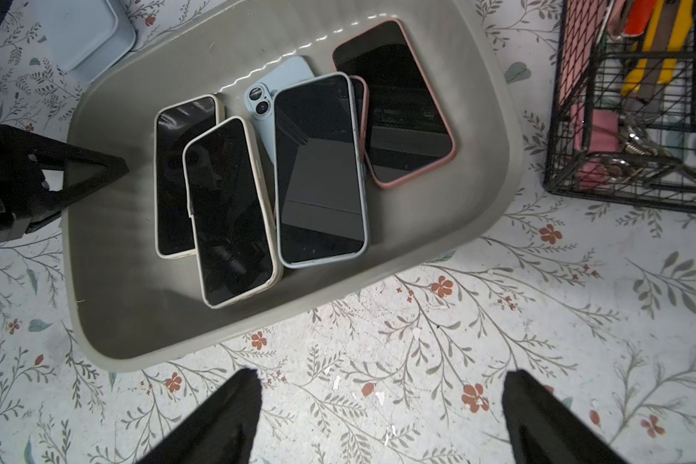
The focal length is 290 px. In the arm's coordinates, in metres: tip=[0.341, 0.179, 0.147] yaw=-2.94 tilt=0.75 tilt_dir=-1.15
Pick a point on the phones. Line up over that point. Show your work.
Phones: at (319, 168)
Going straight down, the gripper lands at: (420, 337)
Gap right in the image ~ -0.080 m
Gap up in the image ~ 0.127 m
Image right, in the arm's axes = (cos(yaw), sin(yaw)) = (cos(-2.94), sin(-2.94)) = (-0.980, -0.200)
Image up, in the arm's axes = (-sin(yaw), cos(yaw)) = (0.200, -0.980)
Move = gap right * image right + gap up * image up = -0.080 * (-0.980, -0.200) + 0.127 * (0.200, -0.980) = (0.104, -0.108) m
Target = tip + move = (0.341, 0.179) + (0.104, -0.108) = (0.445, 0.071) m
Length of the move = sqrt(0.104**2 + (-0.108)**2) = 0.150 m
Lined up already (within 0.02 m)? 0.150 >= 0.02, so no
